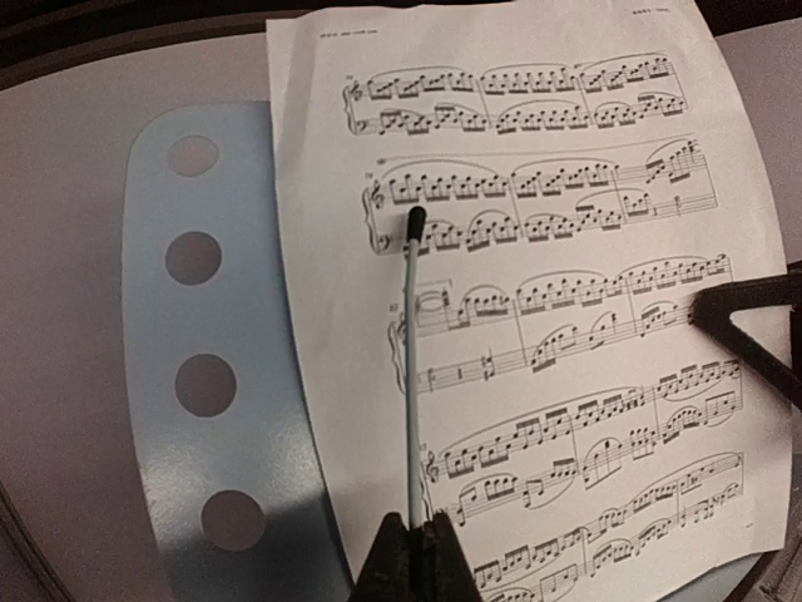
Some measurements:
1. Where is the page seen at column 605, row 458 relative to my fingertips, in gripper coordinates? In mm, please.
Right by 74 millimetres, down by 26 millimetres and forward by 48 millimetres
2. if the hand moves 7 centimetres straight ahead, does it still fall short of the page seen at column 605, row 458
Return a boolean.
False
